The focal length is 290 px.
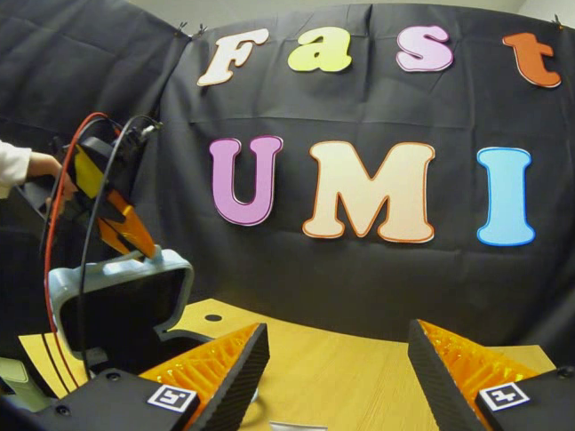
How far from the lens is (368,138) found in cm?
79.8

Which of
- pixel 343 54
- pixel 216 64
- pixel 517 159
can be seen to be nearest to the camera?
pixel 517 159

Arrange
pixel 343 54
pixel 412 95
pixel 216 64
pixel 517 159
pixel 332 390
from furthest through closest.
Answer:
pixel 216 64, pixel 343 54, pixel 412 95, pixel 517 159, pixel 332 390

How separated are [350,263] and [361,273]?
0.143 ft

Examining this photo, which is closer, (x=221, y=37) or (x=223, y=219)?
(x=223, y=219)

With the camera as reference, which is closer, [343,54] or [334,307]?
[334,307]

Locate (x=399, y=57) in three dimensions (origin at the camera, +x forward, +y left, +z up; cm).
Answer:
(83.5, -38.1, 66.1)

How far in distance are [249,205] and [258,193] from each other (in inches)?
2.11

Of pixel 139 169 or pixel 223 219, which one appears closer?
pixel 223 219

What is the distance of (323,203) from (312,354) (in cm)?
48.2

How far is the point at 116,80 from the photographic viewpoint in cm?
101.5

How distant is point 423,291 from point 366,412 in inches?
16.00

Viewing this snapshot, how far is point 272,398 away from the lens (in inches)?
19.11

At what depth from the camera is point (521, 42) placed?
0.613 meters

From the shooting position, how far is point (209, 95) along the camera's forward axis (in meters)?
1.119

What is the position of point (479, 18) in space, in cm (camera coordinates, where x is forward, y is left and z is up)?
(71.0, -74.7, 95.3)

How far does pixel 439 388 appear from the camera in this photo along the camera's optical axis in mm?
83

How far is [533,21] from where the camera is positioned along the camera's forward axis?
0.581m

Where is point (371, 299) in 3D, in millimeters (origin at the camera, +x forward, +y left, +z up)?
(755, -229, -276)

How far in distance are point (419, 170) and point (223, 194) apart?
0.630m

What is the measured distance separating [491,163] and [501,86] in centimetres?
34.0

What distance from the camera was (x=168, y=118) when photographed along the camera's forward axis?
116.4cm

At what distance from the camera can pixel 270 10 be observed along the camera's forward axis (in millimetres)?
1360
